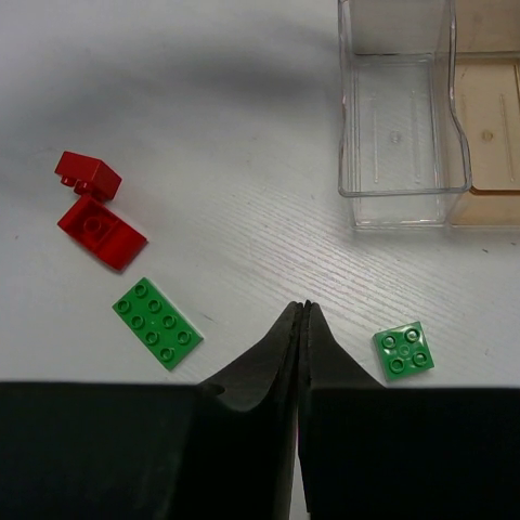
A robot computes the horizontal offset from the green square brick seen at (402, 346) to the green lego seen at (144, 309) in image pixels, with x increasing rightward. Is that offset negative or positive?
negative

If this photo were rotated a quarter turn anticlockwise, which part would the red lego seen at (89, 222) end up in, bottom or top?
bottom

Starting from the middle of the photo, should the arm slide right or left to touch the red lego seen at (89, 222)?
left

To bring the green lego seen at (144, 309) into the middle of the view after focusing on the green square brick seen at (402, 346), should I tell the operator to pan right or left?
left

